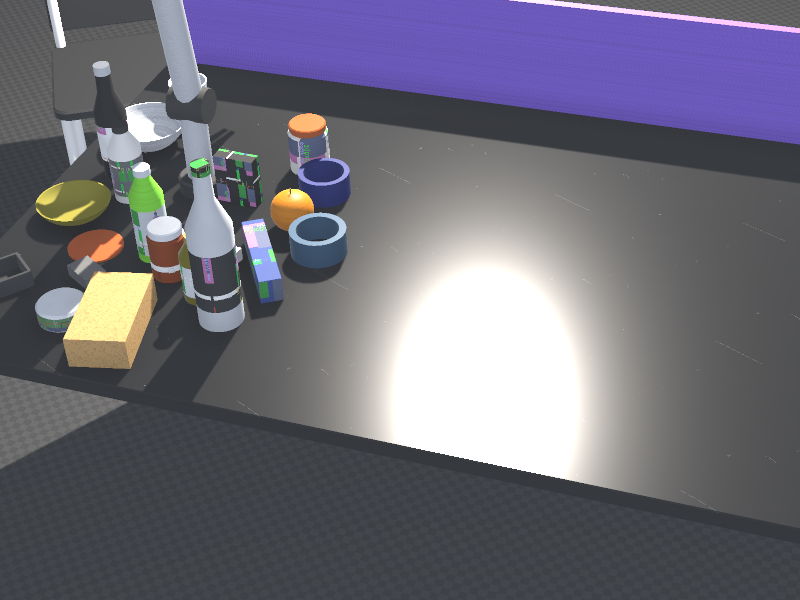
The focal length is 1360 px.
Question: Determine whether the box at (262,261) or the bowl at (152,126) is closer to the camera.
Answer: box

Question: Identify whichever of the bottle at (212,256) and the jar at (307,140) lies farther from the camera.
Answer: jar

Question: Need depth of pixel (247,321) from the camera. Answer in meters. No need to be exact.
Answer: 2.3

